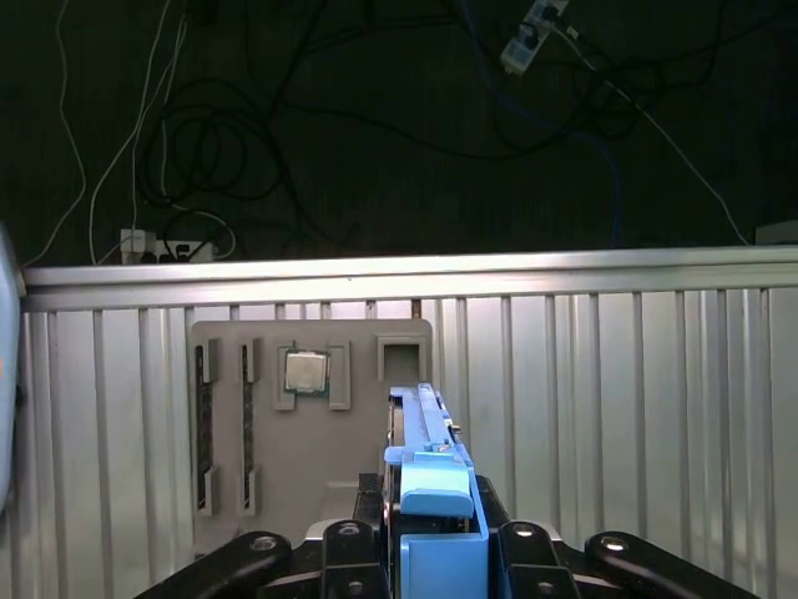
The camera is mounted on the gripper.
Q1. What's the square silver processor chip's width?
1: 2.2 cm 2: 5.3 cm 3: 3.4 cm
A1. 3

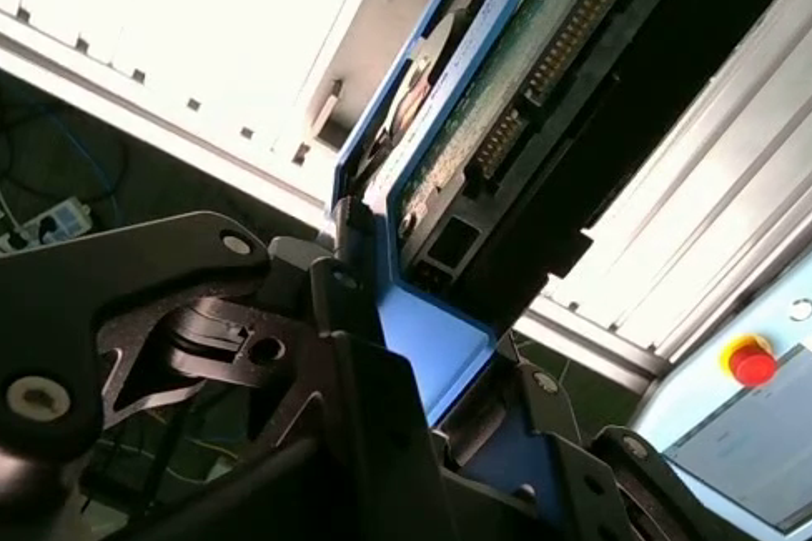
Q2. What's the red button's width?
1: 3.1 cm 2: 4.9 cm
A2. 1

